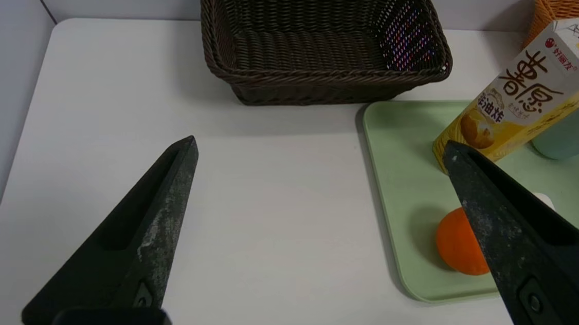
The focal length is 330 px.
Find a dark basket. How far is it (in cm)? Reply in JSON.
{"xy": [322, 37], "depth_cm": 52.1}
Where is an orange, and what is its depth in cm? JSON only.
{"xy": [457, 244], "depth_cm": 34.0}
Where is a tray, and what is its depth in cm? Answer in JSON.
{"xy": [404, 124], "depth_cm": 46.8}
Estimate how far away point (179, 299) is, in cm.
33.2
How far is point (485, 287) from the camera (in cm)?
37.8
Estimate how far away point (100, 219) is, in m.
0.36
